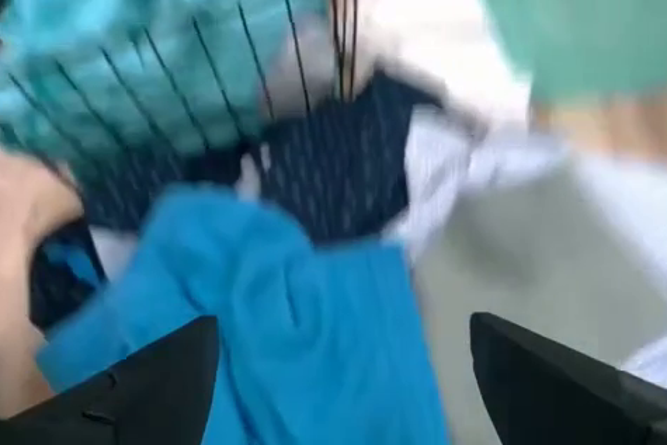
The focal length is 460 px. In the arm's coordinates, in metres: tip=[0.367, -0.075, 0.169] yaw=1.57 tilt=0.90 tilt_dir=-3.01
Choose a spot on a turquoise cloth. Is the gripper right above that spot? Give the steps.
Turquoise cloth: at (55, 30)
Where the gripper would land: (373, 420)
Error right in the image ≈ -0.186 m
Error up in the image ≈ 0.241 m
Image right, in the arm's axes = (cos(yaw), sin(yaw)) = (cos(1.57), sin(1.57)) = (0.001, 1.000)
Image up, in the arm's axes = (-sin(yaw), cos(yaw)) = (-1.000, 0.001)
Move = error right × image right + error up × image up = -0.186 × (0.001, 1.000) + 0.241 × (-1.000, 0.001) = (-0.241, -0.186) m
New position = tip + move = (0.367, -0.075) + (-0.241, -0.186) = (0.126, -0.261) m
Length of the move = √((-0.241)² + (-0.186)²) = 0.304 m
Lined up (within 0.02 m)? 0.304 ≥ 0.02, so no
